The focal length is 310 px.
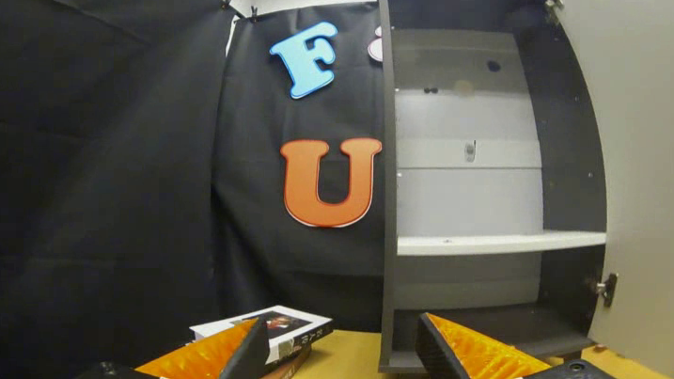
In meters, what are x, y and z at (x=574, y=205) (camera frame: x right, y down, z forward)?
(0.432, 0.034, 0.424)

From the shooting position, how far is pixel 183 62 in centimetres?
82.7

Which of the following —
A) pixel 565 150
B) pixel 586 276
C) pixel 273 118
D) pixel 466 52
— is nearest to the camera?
pixel 586 276

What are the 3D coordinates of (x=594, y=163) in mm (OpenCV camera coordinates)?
(416, -48, 355)

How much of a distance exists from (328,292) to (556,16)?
951mm

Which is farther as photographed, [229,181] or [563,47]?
[229,181]

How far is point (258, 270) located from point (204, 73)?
773 millimetres

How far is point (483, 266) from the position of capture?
0.56 m

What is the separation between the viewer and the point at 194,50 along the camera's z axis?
2.822 feet

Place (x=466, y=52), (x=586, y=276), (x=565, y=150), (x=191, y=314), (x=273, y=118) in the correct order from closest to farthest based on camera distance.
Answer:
(x=586, y=276)
(x=565, y=150)
(x=466, y=52)
(x=191, y=314)
(x=273, y=118)

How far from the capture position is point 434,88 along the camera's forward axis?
64.6 centimetres

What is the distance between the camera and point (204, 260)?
854 mm

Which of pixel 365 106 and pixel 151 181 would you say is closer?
pixel 151 181

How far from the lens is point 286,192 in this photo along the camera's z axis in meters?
0.87

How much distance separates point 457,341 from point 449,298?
53.8 cm

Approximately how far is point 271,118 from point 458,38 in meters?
0.64

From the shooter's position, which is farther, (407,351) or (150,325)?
(150,325)

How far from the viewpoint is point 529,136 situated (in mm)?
579

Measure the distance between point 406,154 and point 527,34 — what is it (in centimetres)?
47.5

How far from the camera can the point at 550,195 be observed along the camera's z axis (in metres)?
0.53

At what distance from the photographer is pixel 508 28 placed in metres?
0.59

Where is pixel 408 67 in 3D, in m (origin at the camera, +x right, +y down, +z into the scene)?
(0.172, -0.340, 0.667)

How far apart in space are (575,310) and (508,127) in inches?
18.41
